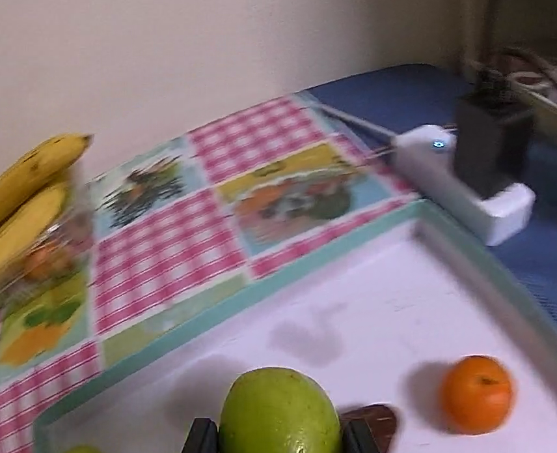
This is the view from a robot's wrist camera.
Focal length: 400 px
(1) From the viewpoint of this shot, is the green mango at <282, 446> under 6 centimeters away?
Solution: no
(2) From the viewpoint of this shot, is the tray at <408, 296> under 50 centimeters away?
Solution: yes
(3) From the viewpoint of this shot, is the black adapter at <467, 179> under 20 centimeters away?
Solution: no
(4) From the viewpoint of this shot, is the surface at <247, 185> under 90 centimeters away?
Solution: yes
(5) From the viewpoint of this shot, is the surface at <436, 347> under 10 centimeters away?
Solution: no
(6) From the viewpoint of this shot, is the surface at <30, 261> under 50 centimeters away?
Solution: yes
